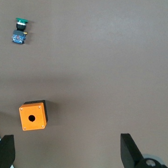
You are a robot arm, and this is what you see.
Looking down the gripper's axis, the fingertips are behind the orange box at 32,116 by 16 inches.
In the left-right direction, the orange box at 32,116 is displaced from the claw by 5 inches left.
